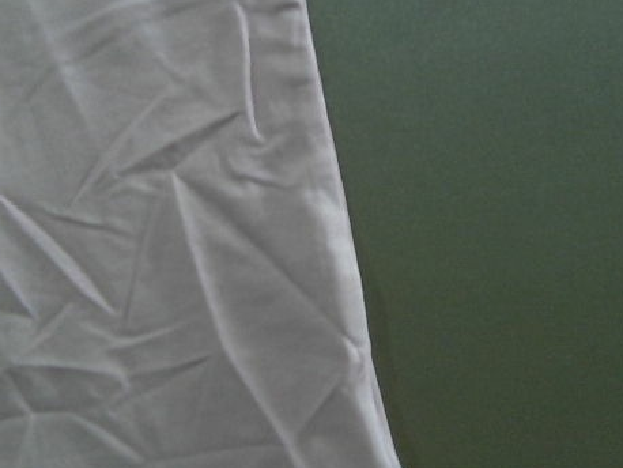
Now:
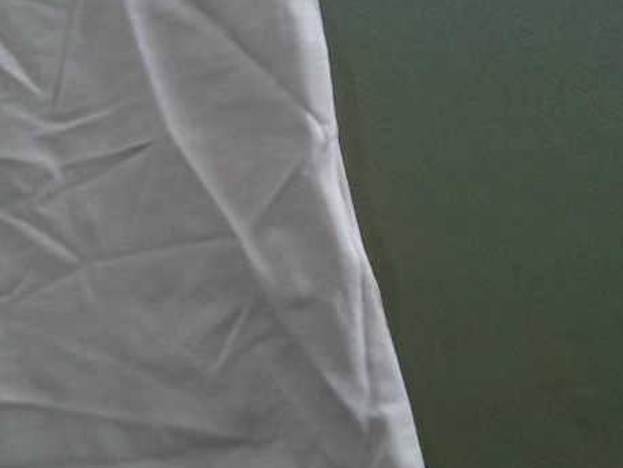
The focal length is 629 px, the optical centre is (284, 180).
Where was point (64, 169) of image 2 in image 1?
[132, 379]
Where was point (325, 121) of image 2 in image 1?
[360, 344]
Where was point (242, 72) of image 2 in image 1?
[287, 297]
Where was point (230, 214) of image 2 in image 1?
[275, 422]
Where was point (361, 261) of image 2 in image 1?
[390, 467]
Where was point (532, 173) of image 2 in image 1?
[539, 391]
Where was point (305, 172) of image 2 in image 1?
[343, 389]
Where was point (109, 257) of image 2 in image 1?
[169, 459]
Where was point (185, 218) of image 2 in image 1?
[236, 425]
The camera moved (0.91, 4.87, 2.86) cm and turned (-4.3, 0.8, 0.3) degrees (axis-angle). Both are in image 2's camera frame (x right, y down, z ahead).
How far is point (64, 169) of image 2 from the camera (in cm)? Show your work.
In image 1: (132, 379)
Lens distortion: small
Corrected for the turn = (132, 379) rotated by (4.3, -0.8, -0.3) degrees = (127, 330)
Disparity in y = 330 − 169 = 161 px
Pixels from centre = 330 − 180 = 150 px
Depth = (focal length × move down − pixels from centre × move ahead) / disparity = (629 × 4.87 − 150 × 2.86) / 161 = (3063.23 − 429) / 161 = 2634.23 / 161 = 16.4 cm
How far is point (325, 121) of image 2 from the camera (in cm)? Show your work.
In image 1: (360, 344)
Lens distortion: small
Corrected for the turn = (360, 344) rotated by (4.3, -0.8, -0.3) degrees = (351, 294)
Disparity in y = 294 − 121 = 173 px
Pixels from centre = 294 − 180 = 114 px
Depth = (focal length × move down − pixels from centre × move ahead) / disparity = (629 × 4.87 − 114 × 2.86) / 173 = (3063.23 − 326.04) / 173 = 2737.19 / 173 = 15.8 cm
